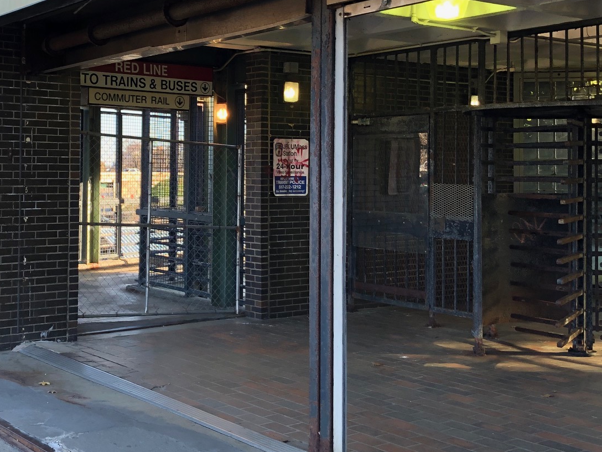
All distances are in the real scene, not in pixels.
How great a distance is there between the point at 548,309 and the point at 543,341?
414 millimetres

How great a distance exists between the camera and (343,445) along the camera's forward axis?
510 centimetres

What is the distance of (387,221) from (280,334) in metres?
2.33

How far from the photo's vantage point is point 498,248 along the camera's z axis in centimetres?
922

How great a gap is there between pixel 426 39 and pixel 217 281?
3.94 m

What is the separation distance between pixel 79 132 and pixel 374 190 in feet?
13.0

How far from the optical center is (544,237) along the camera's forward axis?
9197 millimetres

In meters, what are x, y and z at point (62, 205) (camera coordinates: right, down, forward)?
(-2.48, -0.21, 8.70)

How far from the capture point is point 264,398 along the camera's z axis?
6.76 metres

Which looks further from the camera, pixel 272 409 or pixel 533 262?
pixel 533 262

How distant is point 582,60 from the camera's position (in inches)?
375

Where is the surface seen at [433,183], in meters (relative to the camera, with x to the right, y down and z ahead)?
(1.57, -0.51, 10.35)

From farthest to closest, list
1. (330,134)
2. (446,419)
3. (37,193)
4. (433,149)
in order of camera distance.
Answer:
1. (433,149)
2. (37,193)
3. (446,419)
4. (330,134)

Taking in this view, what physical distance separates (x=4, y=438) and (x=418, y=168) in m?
6.26

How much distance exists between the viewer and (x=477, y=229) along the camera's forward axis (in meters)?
8.97

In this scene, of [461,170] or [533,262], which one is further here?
[461,170]

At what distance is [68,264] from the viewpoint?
8793mm

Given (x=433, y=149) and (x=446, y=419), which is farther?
(x=433, y=149)

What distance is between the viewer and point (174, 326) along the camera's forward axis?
977cm

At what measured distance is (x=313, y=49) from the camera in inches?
195

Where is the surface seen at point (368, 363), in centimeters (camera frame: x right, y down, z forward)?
(62, 126, 812)

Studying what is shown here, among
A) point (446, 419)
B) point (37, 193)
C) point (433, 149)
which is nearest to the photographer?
point (446, 419)

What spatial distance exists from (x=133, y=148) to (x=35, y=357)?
3681 mm
